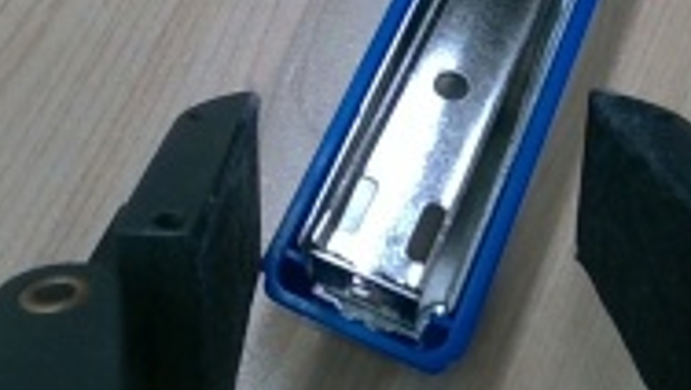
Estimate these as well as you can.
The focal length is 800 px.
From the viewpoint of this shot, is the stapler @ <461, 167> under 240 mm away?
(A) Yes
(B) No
(A) Yes
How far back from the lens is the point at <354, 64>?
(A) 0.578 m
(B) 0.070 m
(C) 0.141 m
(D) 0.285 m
(C) 0.141 m
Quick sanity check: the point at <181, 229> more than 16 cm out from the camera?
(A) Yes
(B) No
(B) No
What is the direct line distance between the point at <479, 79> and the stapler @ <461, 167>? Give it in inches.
0.5 in
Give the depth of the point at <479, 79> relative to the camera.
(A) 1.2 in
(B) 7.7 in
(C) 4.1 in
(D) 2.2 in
(C) 4.1 in
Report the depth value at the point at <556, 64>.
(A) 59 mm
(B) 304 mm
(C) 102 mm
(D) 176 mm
(C) 102 mm
